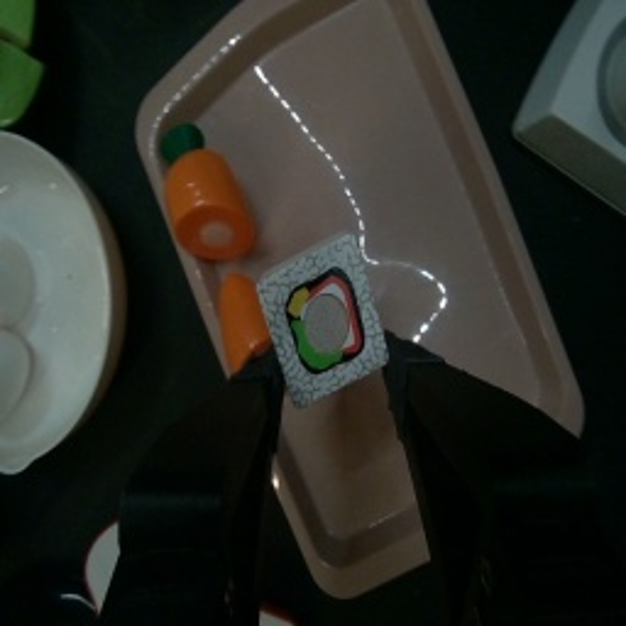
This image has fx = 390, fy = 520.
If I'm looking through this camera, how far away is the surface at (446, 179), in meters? 0.20 meters
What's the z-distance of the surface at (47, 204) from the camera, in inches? 8 inches
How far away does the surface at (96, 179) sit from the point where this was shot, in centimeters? 21 centimeters
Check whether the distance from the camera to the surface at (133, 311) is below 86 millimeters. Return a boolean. false
